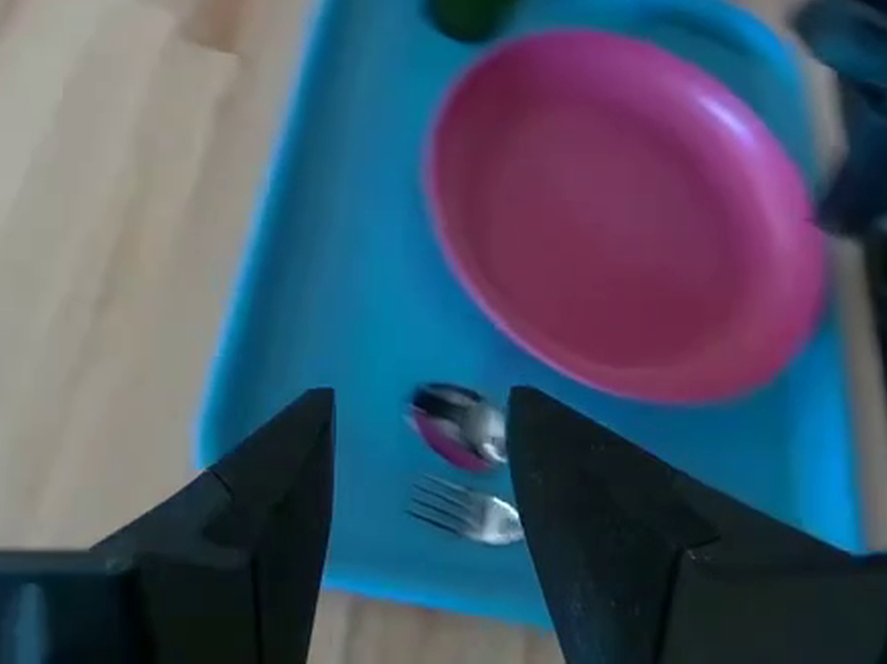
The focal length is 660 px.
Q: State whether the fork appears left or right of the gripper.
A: I'd say right.
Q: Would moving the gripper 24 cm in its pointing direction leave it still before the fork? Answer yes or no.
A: No.
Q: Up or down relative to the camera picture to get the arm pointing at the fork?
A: Move the hand down.
